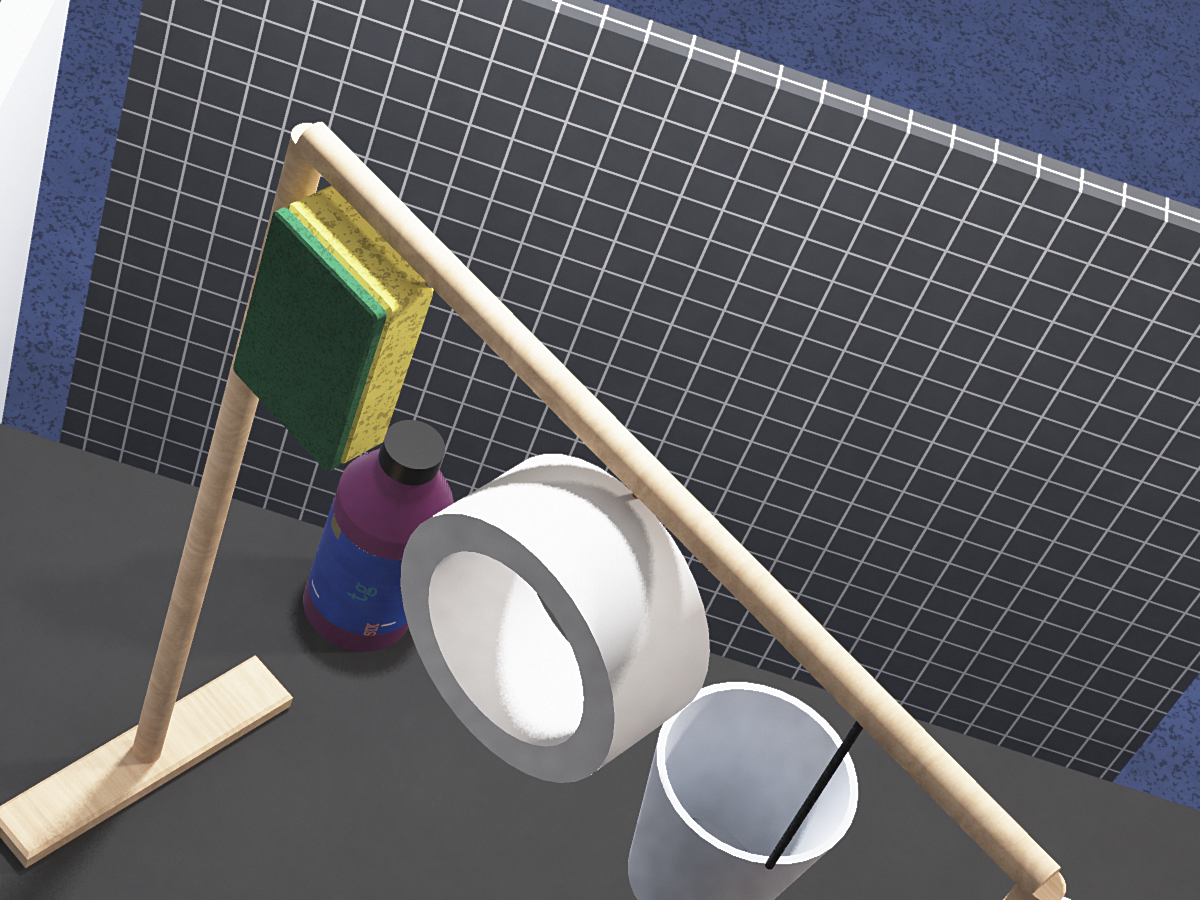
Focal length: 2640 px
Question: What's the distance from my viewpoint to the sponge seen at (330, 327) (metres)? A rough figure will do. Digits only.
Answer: 0.9

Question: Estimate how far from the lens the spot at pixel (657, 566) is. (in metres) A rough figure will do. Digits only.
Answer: 0.9

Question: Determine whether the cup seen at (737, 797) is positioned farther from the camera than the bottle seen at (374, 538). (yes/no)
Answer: no

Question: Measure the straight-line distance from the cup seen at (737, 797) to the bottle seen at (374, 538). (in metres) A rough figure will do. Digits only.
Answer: 0.3

